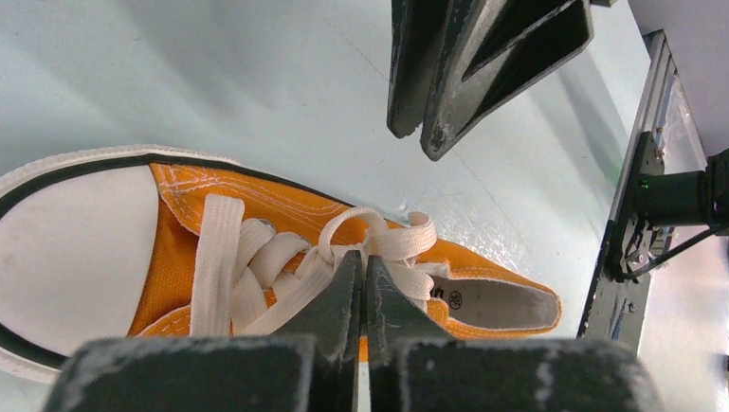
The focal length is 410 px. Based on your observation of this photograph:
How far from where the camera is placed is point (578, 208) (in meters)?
0.405

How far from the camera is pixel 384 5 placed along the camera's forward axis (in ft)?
0.856

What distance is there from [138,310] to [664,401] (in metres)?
0.623

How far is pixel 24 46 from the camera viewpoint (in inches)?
5.82

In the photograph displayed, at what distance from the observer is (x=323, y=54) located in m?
0.229

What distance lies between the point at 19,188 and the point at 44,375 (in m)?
0.057

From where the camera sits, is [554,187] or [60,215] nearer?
[60,215]

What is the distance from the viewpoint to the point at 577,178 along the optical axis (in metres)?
0.410

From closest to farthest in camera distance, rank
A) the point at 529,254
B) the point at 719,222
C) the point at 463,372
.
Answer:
the point at 463,372
the point at 529,254
the point at 719,222

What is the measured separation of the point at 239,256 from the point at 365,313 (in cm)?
6.8

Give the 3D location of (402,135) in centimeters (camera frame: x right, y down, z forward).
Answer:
(1.8, -3.3, 19.5)

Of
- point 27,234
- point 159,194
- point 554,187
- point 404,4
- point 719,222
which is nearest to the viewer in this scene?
point 27,234

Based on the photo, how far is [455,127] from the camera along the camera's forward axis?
170 millimetres

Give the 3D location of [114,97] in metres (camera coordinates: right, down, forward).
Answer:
(-0.100, -0.043, 0.163)

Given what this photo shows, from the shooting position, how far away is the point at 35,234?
12.1 cm

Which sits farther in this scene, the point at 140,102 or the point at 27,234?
the point at 140,102

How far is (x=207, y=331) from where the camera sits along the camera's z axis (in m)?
0.124

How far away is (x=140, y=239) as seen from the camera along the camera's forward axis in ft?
0.446

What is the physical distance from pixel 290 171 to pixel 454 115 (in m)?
0.089

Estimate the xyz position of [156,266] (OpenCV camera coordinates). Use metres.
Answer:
(-0.069, 0.020, 0.136)

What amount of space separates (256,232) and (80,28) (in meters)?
0.106

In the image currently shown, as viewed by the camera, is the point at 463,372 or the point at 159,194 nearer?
the point at 463,372

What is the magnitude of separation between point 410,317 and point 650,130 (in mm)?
622
